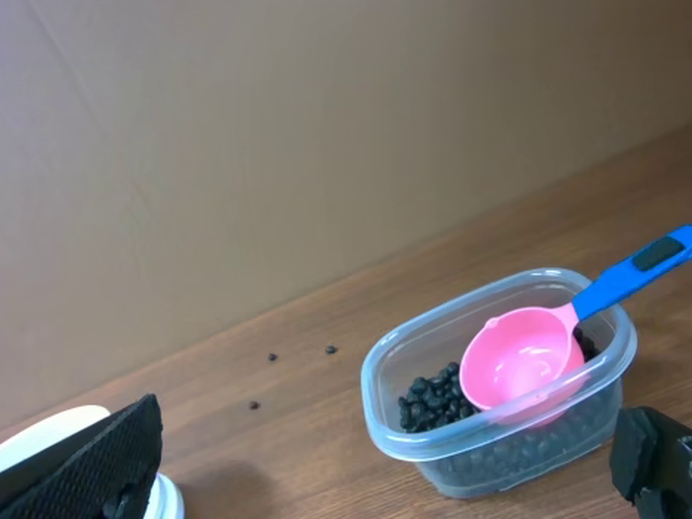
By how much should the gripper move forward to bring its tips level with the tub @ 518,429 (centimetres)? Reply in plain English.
The approach-axis offset between the TCP and the tub @ 518,429 is 11.1 centimetres.
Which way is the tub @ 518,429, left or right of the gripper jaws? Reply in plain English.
From the hand's current position, the tub @ 518,429 is to the right.
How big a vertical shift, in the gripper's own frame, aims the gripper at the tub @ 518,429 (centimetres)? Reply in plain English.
To line the gripper up with the tub @ 518,429 in its own frame, it must move 11.1 centimetres down.
